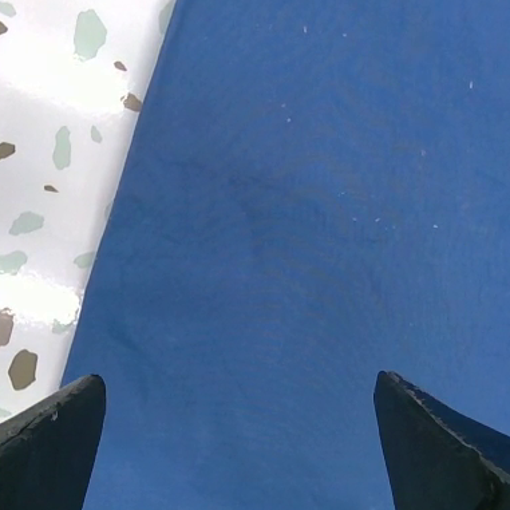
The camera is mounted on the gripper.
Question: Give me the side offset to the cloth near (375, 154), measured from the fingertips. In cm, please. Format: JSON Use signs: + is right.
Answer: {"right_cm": 5.9}

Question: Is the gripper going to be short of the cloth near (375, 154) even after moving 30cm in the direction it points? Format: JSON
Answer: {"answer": false}

